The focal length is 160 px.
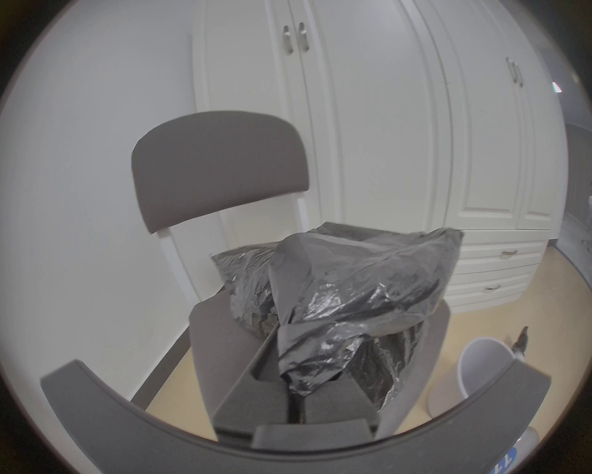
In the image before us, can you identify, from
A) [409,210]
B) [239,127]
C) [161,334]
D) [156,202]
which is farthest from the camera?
[161,334]

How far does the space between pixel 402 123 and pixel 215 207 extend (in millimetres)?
497

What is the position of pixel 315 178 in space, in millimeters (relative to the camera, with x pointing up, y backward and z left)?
(172, -448, -60)

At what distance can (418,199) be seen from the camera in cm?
38.7

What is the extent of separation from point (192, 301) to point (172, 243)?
0.435 feet

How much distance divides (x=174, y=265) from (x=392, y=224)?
575 millimetres

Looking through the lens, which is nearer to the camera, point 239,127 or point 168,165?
point 168,165

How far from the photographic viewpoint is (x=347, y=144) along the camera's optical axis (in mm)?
381

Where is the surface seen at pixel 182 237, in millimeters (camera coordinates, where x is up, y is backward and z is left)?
(0, -554, 445)

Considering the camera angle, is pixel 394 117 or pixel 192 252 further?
pixel 192 252

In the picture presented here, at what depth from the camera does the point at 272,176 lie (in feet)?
1.127

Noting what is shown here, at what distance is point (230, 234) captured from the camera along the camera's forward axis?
0.629 metres

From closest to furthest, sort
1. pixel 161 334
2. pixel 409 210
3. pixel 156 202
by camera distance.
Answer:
1. pixel 156 202
2. pixel 409 210
3. pixel 161 334

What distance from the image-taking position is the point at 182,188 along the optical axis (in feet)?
0.789

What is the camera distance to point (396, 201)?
1.345 ft

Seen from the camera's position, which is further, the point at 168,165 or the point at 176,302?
the point at 176,302

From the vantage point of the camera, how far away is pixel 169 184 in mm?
226

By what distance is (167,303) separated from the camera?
539 mm

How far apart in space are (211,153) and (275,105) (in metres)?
0.272

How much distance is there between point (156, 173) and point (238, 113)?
207mm

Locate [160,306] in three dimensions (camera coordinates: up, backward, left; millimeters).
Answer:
(-285, -502, 556)

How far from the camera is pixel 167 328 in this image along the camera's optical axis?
1.704ft

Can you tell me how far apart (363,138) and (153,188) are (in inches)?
19.15
